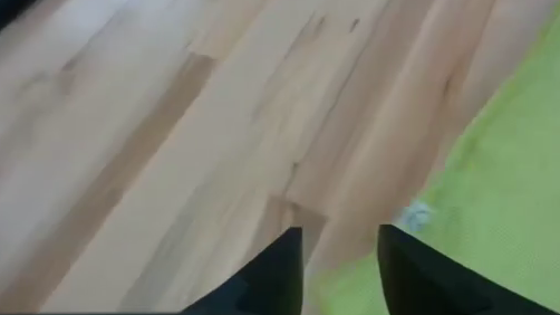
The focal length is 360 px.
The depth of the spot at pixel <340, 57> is 27.2 centimetres.
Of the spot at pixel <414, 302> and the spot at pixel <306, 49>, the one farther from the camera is the spot at pixel <306, 49>.
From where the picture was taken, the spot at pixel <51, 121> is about 28.8 centimetres away.
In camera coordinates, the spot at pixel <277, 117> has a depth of 25.4 centimetres.
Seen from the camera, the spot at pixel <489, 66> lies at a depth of 24.6 centimetres.
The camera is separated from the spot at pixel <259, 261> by 7.9 centimetres.
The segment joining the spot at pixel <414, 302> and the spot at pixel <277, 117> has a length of 19.1 centimetres.
